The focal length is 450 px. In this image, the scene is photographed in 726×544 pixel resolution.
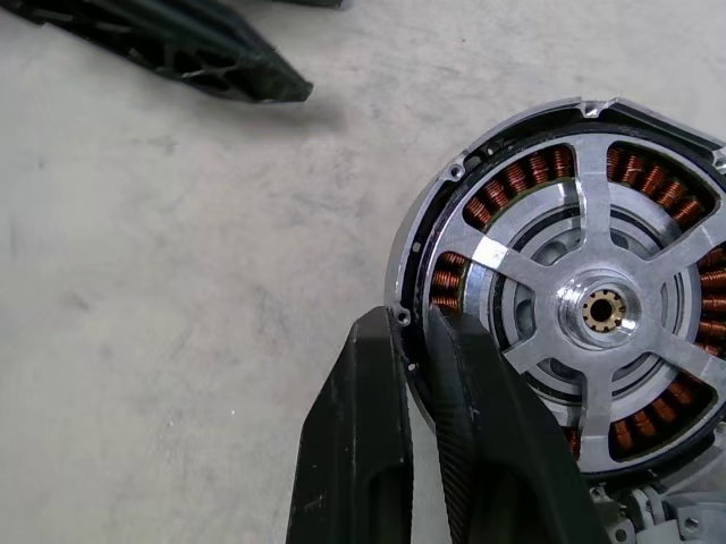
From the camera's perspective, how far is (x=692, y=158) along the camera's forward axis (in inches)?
3.78

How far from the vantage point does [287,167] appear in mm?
154

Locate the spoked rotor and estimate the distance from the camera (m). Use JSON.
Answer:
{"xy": [598, 193], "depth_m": 0.097}

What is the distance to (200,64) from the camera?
0.145 metres

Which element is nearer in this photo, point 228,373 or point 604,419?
point 604,419

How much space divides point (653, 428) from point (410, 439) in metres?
0.070

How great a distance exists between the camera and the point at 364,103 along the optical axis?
16.0 cm

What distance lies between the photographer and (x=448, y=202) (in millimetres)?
100

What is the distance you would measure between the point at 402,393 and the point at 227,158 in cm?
11.7

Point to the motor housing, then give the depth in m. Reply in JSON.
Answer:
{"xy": [454, 243], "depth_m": 0.098}

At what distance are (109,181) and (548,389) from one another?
0.151 metres

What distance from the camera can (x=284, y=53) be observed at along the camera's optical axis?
0.544 ft

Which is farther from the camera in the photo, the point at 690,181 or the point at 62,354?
the point at 62,354

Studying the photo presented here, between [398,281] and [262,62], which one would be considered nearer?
[398,281]

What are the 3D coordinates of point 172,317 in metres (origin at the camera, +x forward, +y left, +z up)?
(0.141, 0.058, -0.014)

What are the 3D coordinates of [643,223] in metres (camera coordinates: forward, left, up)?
(0.101, -0.065, 0.011)

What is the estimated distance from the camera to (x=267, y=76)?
142 mm

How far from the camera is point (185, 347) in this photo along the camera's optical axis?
138 mm

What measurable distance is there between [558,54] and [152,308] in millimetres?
168
